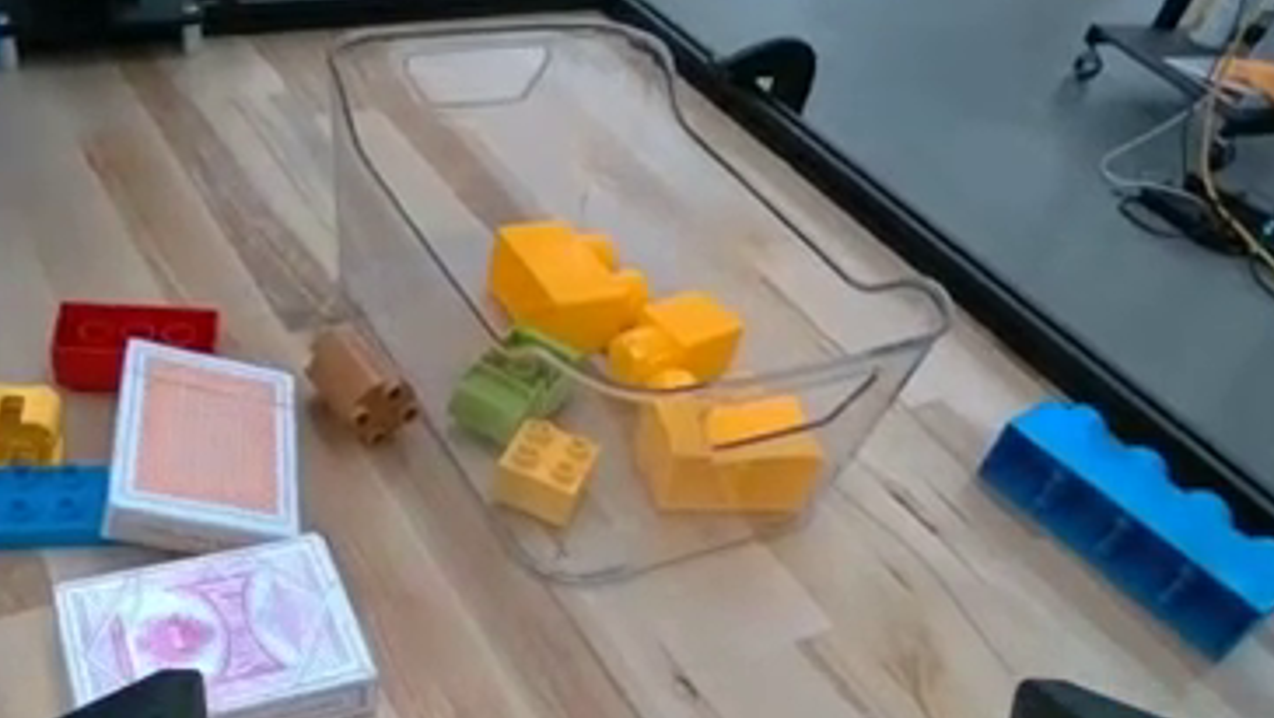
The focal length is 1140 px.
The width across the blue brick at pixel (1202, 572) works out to 0.05 meters.
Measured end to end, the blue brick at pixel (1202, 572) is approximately 0.12 meters.
